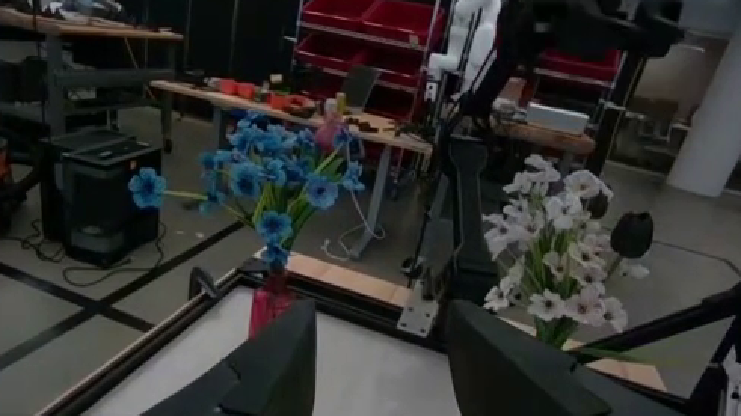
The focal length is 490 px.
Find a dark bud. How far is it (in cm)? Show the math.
Position in the image: (633, 235)
Edge pixels: (632, 213), (632, 258)
Span in pixels = 258 - 213 = 45 px
True span ~ 4.4 cm
Distance from the camera = focal length * true span / span in pixels = 490 * 4.4 / 45 = 47.9 cm
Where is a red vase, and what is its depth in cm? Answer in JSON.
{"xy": [273, 297], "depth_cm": 65.8}
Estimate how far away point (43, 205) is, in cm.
254.2
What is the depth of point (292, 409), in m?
0.08
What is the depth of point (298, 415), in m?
0.08
